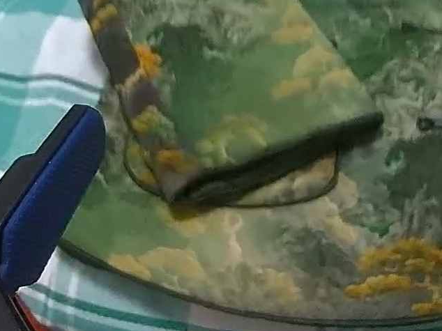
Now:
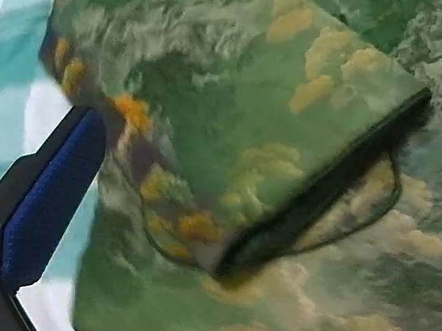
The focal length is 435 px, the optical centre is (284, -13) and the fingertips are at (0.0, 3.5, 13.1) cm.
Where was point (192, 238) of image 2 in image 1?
[164, 166]
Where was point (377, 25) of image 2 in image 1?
[359, 57]
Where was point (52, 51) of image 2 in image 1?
out of view
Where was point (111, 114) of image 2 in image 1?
[128, 57]
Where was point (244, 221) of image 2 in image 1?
[210, 165]
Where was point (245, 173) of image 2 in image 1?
[221, 129]
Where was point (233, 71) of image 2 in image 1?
[236, 54]
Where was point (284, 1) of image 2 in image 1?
[293, 15]
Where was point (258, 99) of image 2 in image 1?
[249, 80]
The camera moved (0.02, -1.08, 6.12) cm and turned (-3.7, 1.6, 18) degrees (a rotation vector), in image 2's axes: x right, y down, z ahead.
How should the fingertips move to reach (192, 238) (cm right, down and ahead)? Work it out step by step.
In image 1: (164, 166)
Lens distortion: too large to triangulate
Depth by eye ~ 18.6 cm
Right of the camera ~ -4.5 cm
Down from the camera ~ 12.5 cm
From the fingertips = (right, down, depth) - fingertips = (-4.5, 12.5, 18.6) - (0.0, 3.5, 13.1) = (-4.5, 9.0, 5.5) cm
Between the fingers? no
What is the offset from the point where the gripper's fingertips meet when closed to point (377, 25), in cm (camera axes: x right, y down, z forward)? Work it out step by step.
In image 1: (359, 57)
Lens distortion: small
Without the rotation = (359, 57) rotated by (3.7, -1.6, -18) degrees = (360, 4)
Parallax in y = 4 - 25 = -21 px
Pixels from centre = 4 - (-13) = 17 px
Depth = (focal length * move down - pixels from centre * move ahead) / parallax = (435 * (-1.08) - 17 * 6.12) / (-21) = (-469.8 - 104.04) / (-21) = -573.84 / (-21) = 27.3 cm
Right of the camera ~ 6.0 cm
Down from the camera ~ 2.4 cm
From the fingertips = (right, down, depth) - fingertips = (6.0, 2.4, 27.3) - (0.0, 3.5, 13.1) = (6.0, -1.1, 14.2) cm
Between the fingers? no
